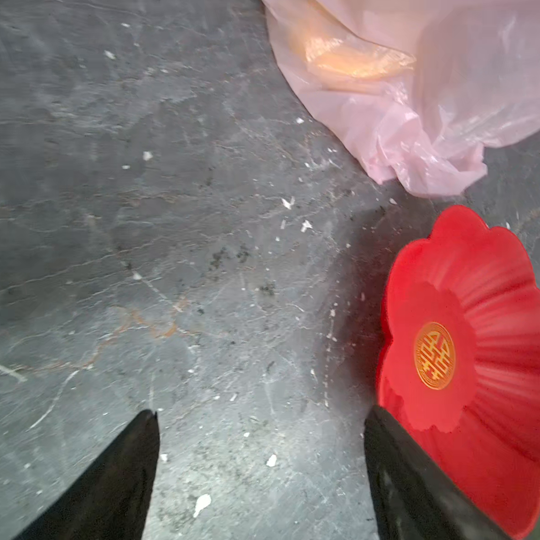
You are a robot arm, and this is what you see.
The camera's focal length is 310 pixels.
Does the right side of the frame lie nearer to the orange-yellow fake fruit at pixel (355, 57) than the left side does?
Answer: yes
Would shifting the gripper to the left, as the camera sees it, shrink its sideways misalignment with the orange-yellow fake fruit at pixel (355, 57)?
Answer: no
